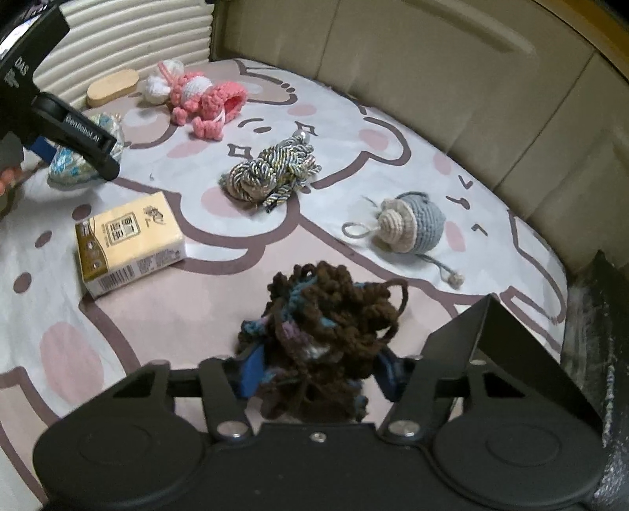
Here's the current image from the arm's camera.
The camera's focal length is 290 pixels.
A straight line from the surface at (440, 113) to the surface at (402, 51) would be 4 inches long.
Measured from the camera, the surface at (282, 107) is 14 inches away.
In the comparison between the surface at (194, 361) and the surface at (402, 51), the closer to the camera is the surface at (194, 361).
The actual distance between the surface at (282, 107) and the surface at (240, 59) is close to 9 inches.
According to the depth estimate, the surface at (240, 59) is 17 inches from the camera.
